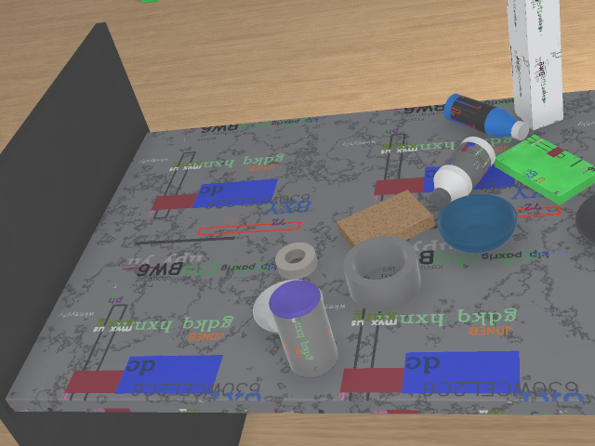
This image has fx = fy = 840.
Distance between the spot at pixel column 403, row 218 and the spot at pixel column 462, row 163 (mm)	125
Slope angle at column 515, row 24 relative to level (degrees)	90
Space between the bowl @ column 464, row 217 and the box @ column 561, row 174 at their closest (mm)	75
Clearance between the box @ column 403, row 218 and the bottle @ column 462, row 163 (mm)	13
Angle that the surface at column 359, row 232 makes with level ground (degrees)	0
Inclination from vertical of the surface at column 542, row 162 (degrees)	90
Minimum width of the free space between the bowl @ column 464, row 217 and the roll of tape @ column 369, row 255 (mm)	49
